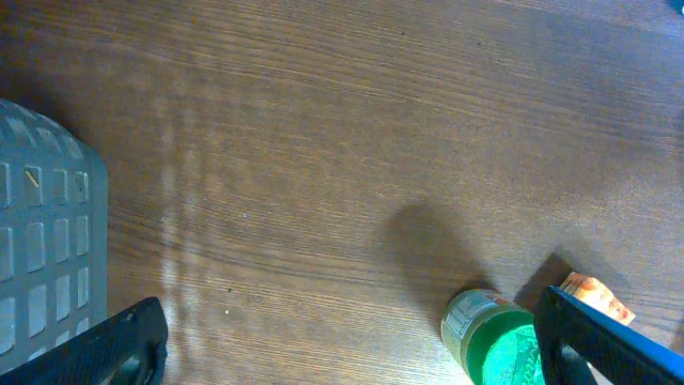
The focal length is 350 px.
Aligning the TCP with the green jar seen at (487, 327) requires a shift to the right.
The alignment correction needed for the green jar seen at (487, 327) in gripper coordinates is 10.0 cm to the right and 11.4 cm down.
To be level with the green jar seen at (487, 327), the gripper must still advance 10.1 cm.
